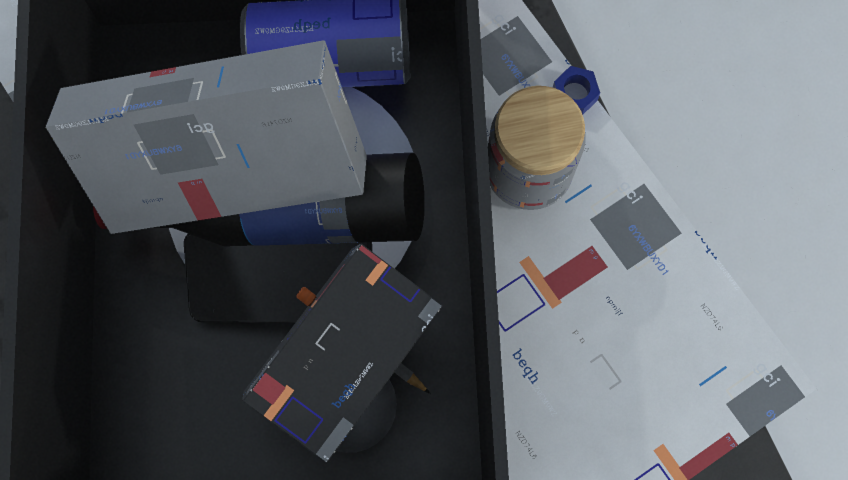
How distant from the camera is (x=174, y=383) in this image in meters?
0.871

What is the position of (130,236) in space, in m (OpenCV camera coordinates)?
(-0.224, -0.003, 0.900)

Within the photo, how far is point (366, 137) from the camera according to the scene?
0.908m

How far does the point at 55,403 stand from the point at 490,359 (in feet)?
0.976

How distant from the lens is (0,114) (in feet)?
3.048

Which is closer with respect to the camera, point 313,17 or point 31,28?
point 31,28

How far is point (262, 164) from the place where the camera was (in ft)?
2.428

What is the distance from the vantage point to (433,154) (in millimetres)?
916

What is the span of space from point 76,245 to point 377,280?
25.3 centimetres

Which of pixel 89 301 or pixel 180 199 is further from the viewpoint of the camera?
pixel 89 301

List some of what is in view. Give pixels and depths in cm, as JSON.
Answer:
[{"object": "jar", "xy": [535, 147], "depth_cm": 81.8}, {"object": "can", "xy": [346, 31], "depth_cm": 85.4}]

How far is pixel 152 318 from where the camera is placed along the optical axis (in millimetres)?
884

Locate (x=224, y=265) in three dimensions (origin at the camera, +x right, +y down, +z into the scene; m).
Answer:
(-0.145, 0.019, 0.855)

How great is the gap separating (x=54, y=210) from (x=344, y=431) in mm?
257

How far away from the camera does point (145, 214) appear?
2.543 feet

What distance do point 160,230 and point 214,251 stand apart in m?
0.069

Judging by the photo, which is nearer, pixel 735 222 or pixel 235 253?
pixel 235 253

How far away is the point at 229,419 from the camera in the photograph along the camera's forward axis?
86.4cm
